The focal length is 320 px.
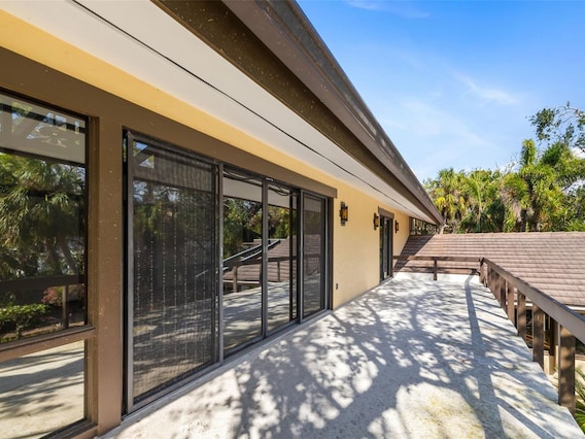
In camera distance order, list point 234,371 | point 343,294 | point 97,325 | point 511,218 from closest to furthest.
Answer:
point 97,325 < point 234,371 < point 343,294 < point 511,218

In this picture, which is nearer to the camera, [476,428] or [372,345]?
[476,428]

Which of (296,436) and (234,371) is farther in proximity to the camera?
(234,371)

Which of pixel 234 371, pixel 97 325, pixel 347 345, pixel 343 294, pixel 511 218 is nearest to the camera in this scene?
pixel 97 325

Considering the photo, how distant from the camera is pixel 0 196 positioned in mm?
1892

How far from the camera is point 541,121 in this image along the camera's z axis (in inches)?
590

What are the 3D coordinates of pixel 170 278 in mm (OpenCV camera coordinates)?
(-970, 473, 2555)

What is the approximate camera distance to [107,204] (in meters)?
2.07

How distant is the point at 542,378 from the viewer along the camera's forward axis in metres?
2.88

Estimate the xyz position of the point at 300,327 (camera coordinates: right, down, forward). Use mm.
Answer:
(114, 1517, 4451)

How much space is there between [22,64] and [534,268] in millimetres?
10926

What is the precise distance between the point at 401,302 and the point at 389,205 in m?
3.82

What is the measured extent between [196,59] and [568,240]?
39.4 feet

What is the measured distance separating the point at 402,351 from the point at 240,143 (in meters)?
2.97

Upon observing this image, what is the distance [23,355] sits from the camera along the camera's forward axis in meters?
1.77

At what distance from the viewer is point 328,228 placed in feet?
18.0

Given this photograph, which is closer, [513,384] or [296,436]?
[296,436]

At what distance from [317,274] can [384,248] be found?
4810mm

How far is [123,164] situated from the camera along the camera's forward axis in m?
2.23

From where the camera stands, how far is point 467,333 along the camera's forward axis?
4296 millimetres

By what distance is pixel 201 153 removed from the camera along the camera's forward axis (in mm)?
2792

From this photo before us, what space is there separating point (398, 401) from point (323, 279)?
298 cm

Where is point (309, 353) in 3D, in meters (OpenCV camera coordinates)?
(0.19, 1.50, 3.53)
